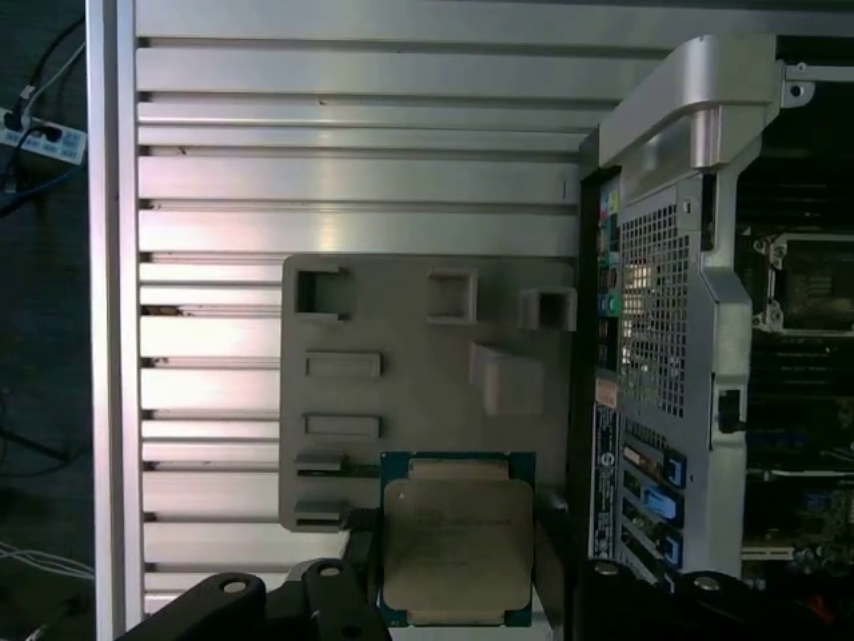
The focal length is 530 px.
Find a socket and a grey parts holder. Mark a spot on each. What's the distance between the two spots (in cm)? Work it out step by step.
Socket: at (70, 150), depth ≈ 113.3 cm
Grey parts holder: at (414, 353), depth ≈ 39.3 cm
Difference across the image ≈ 86.5 cm
Depth difference = 113.3 − 39.3 = 74.0 cm
Distance = √(difference across the image² + depth difference²) = √(86.5² + 74.0²) = 113.8 cm
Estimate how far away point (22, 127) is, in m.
1.12
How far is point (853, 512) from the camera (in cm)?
39.4
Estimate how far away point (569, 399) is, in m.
0.40
